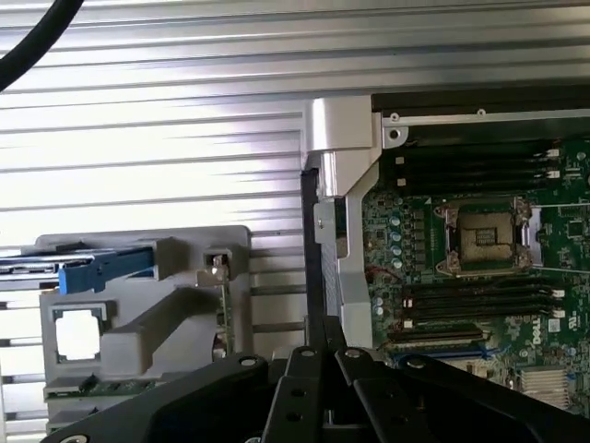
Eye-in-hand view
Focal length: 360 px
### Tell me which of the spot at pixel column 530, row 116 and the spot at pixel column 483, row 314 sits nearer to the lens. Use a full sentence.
Of the two, the spot at pixel column 530, row 116 and the spot at pixel column 483, row 314, the one nearest the camera is the spot at pixel column 530, row 116.

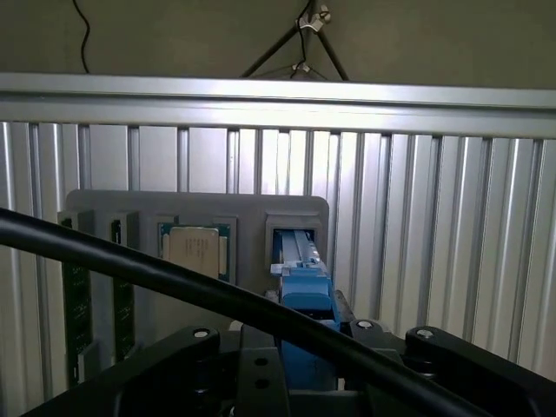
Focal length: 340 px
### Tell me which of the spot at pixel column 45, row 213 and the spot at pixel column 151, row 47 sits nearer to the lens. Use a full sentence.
Of the two, the spot at pixel column 45, row 213 and the spot at pixel column 151, row 47, the one nearest the camera is the spot at pixel column 45, row 213.

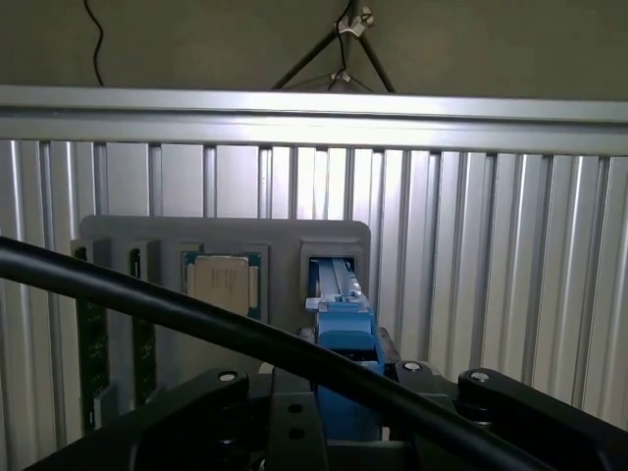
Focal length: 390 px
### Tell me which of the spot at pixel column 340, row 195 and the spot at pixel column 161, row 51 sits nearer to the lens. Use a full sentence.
Of the two, the spot at pixel column 340, row 195 and the spot at pixel column 161, row 51, the one nearest the camera is the spot at pixel column 340, row 195.

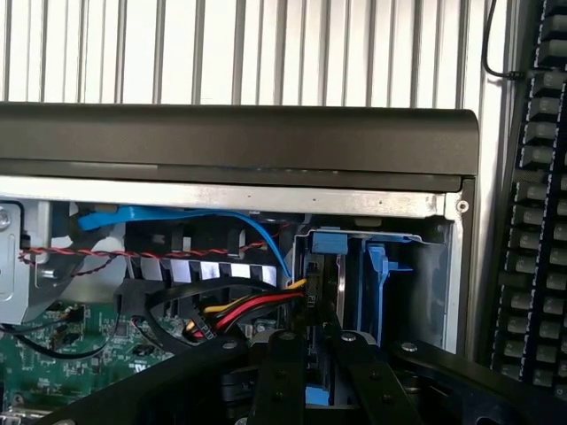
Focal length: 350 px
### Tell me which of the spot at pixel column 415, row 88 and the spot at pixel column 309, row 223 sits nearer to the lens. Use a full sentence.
Of the two, the spot at pixel column 415, row 88 and the spot at pixel column 309, row 223, the one nearest the camera is the spot at pixel column 309, row 223.

